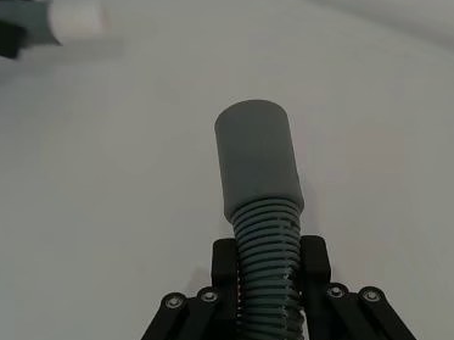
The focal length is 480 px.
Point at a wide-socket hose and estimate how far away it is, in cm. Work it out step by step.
Location: (267, 277)
Opposite edges: (232, 229), (299, 224)
Apparent size = √((299 - 232)² + (229 - 224)²) = 67 px
Physical size ≈ 2.4 cm
Depth = focal length · physical size / apparent size = 480 · 2.4 / 67 = 17.2 cm
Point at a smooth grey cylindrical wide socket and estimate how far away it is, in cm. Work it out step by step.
Location: (254, 160)
Opposite edges: (219, 163), (293, 153)
Apparent size = √((293 - 219)² + (163 - 153)²) = 75 px
Physical size ≈ 2.8 cm
Depth = focal length · physical size / apparent size = 480 · 2.8 / 75 = 17.9 cm
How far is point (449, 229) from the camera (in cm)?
24.0
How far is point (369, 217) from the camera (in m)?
0.248
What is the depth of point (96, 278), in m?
0.247
